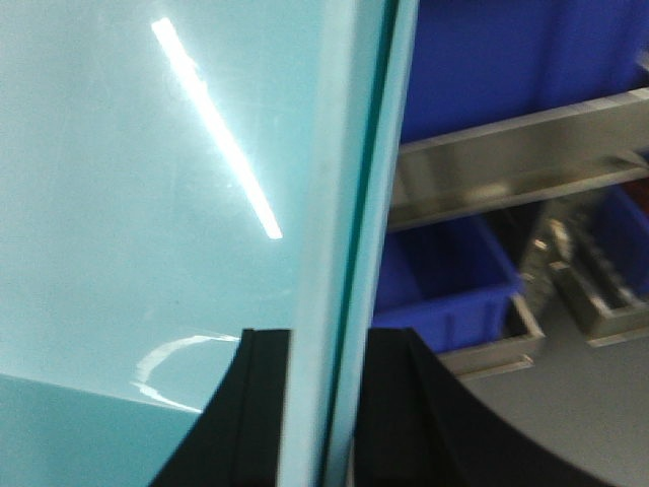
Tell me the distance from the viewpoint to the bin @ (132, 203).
Around 20.4 cm.
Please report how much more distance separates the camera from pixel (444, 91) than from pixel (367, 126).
Around 33.5 cm.
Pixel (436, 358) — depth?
Around 9.9 cm.
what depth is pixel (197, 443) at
Around 7.4 cm.
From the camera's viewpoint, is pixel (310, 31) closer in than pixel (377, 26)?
No.
